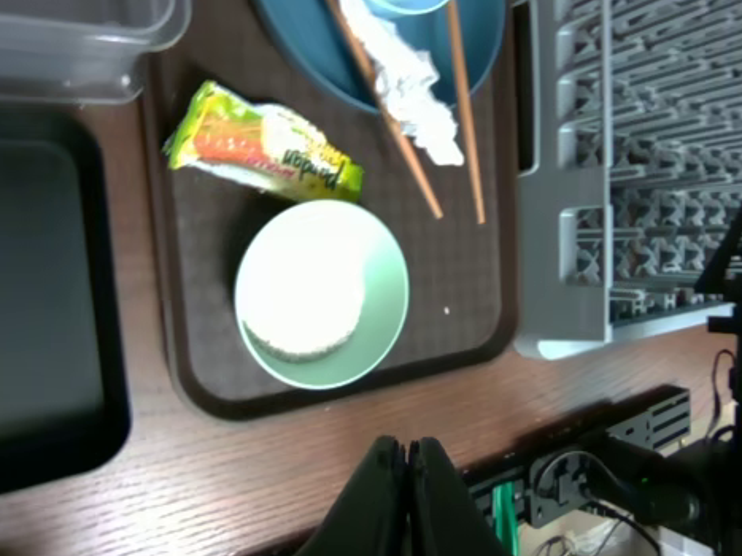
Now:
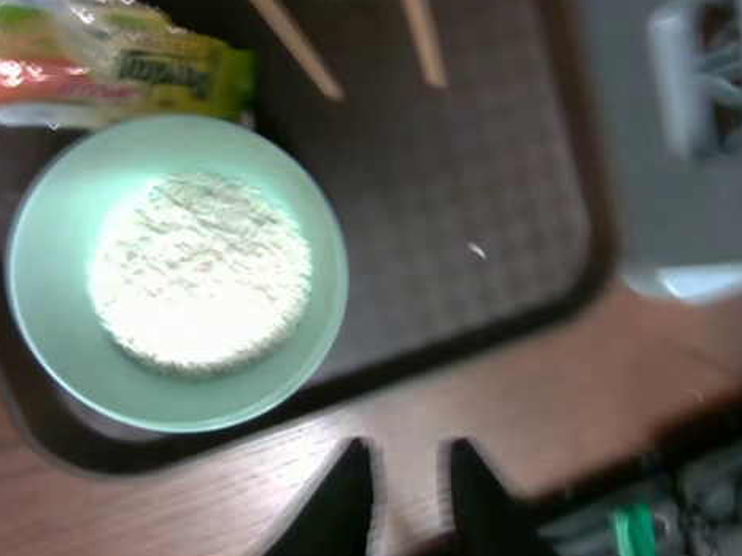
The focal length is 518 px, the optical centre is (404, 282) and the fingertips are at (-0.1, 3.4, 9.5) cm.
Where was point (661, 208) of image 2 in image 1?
[546, 306]
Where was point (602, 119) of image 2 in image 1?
[520, 251]
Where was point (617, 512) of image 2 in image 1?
[496, 485]
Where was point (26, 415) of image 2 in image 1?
[179, 369]
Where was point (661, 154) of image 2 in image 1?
[551, 278]
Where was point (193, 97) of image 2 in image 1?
[323, 185]
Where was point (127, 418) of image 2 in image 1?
[269, 376]
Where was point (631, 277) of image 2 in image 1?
[520, 342]
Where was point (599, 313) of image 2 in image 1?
[499, 362]
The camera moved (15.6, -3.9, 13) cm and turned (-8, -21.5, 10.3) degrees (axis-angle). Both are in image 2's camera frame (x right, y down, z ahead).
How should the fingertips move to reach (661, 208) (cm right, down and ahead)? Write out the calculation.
Match in image 1: (546, 306)
Lens distortion: small
With the camera's turn undone = (546, 306) rotated by (8, 21.5, -10.3) degrees = (789, 179)
Parallax in x = 789 − 661 = 128 px
Pixels from centre = 789 − 404 = 385 px
Depth = (focal length × move right − pixels from centre × move ahead) / parallax = (518 × 15.6 − 385 × 13) / 128 = (8080.8 − 5005) / 128 = 3075.8 / 128 = 24.0 cm
Right of the camera = (x − centre x) × depth / focal length = (661 − 404) × 24.0 / 518 = 11.9 cm
Down from the camera = (y − centre y) × depth / focal length = (208 − 282) × 24.0 / 518 = -3.4 cm
From the fingertips = (right, down, depth) − fingertips = (11.9, -3.4, 24.0) − (-0.1, 3.4, 9.5) = (12.0, -6.8, 14.5) cm
Would closing now pinch that exact spot? no
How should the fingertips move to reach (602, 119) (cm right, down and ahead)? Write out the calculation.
Match in image 1: (520, 251)
Lens distortion: small
With the camera's turn undone = (520, 251) rotated by (8, 21.5, -10.3) degrees = (743, 120)
Parallax in x = 743 − 602 = 141 px
Pixels from centre = 743 − 404 = 339 px
Depth = (focal length × move right − pixels from centre × move ahead) / parallax = (518 × 15.6 − 339 × 13) / 141 = (8080.8 − 4407) / 141 = 3673.8 / 141 = 26.1 cm
Right of the camera ≈ 10.1 cm
Down from the camera ≈ -8.2 cm
From the fingertips = (right, down, depth) − fingertips = (10.1, -8.2, 26.1) − (-0.1, 3.4, 9.5) = (10.2, -11.6, 16.6) cm
Would closing now pinch that exact spot? no
